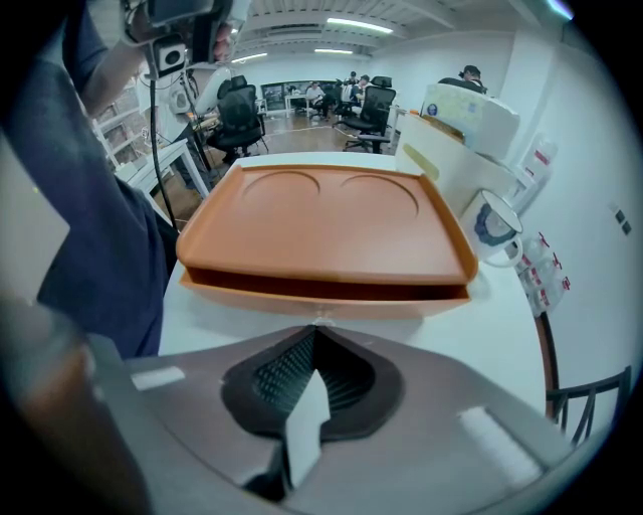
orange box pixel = column 323, row 221
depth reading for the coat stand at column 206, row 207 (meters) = Not in view
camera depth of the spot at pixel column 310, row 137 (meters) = 2.585
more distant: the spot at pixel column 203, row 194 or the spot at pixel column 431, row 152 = spot at pixel column 203, row 194
